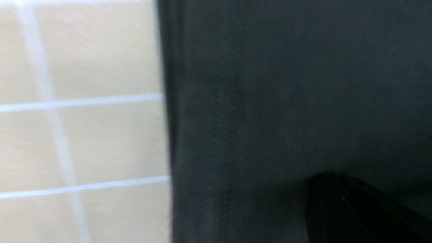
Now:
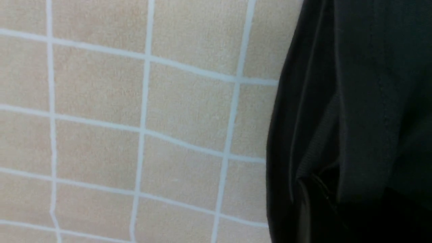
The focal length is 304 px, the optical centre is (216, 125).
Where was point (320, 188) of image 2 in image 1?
on the gripper
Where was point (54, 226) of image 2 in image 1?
out of view
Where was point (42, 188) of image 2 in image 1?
out of view
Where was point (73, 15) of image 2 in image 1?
out of view
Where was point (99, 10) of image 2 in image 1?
out of view
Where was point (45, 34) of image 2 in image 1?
out of view
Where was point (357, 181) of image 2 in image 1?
on the gripper
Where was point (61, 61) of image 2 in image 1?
out of view
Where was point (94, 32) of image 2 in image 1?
out of view
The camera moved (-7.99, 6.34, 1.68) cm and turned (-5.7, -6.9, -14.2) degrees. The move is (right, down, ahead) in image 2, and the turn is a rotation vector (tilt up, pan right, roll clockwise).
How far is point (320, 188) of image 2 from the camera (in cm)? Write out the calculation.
Match in image 1: it moves with the camera, so can't triangulate
Depth ~ 10.4 cm
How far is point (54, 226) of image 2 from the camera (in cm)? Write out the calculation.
Match in image 1: out of view, so can't triangulate
Depth ~ 18.3 cm
